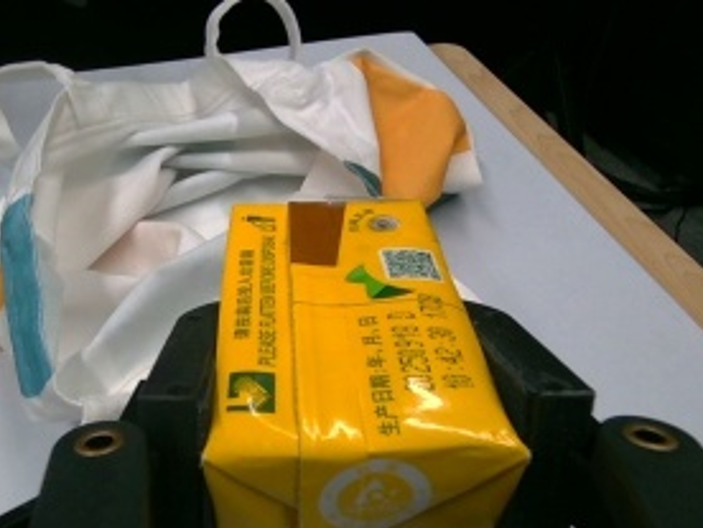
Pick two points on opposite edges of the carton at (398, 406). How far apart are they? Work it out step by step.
Real size ~ 3.7 cm
Opposite edges: (215, 406), (500, 406)
Size in pixels = 500 - 215 = 285 px
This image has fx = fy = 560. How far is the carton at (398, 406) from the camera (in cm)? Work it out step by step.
Distance from the camera = focal length * real size / size in pixels = 560 * 3.7 / 285 = 7.3 cm
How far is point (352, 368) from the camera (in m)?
0.08
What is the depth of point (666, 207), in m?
1.46
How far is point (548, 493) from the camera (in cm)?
7.3
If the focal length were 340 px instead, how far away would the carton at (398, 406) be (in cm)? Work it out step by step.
Distance from the camera = focal length * real size / size in pixels = 340 * 3.7 / 285 = 4.4 cm
